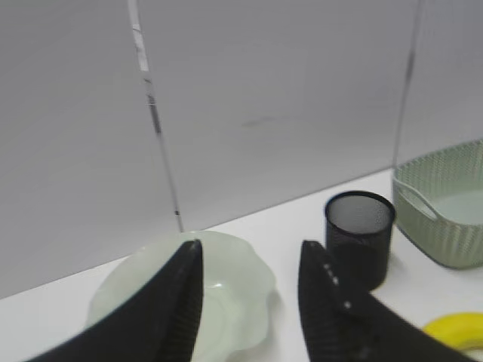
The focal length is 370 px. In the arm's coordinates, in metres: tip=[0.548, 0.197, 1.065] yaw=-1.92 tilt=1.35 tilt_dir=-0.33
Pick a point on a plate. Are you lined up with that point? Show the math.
Plate: pixel (260, 280)
Where the gripper would land if lowered straight down: below the picture
Error right in the picture ≈ -0.008 m
Error up in the picture ≈ 0.210 m
Picture right, in the arm's axes = (cos(yaw), sin(yaw)) = (cos(-1.92), sin(-1.92)) = (-0.342, -0.940)
Picture up, in the arm's axes = (-sin(yaw), cos(yaw)) = (0.940, -0.342)
Move = error right * picture right + error up * picture up = -0.008 * (-0.342, -0.940) + 0.210 * (0.940, -0.342) = (0.200, -0.064) m
Target = tip + move = (0.548, 0.197) + (0.200, -0.064) = (0.748, 0.133) m
Distance to move = sqrt(0.200^2 + (-0.064)^2) = 0.210 m
Lined up (within 0.02 m)? 0.210 >= 0.02, so no
